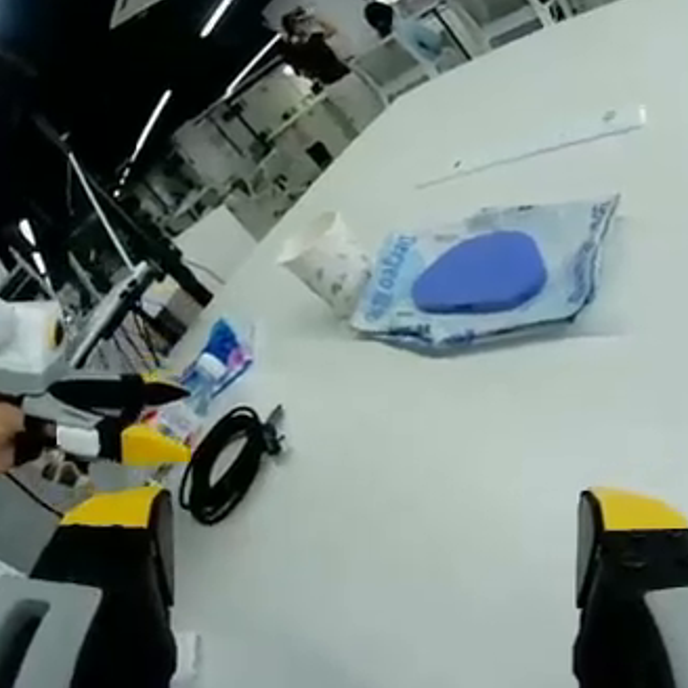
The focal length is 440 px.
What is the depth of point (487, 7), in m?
2.07
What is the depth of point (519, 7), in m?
1.97
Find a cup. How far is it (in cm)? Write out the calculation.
Location: (321, 256)
Edge pixels: (310, 286), (353, 238)
Apparent span = √((353 - 310)² + (286 - 238)²) = 64 px
Actual span ≈ 5.7 cm
Depth = focal length · actual span / apparent span = 440 · 5.7 / 64 = 39.2 cm
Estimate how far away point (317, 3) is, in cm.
478.7
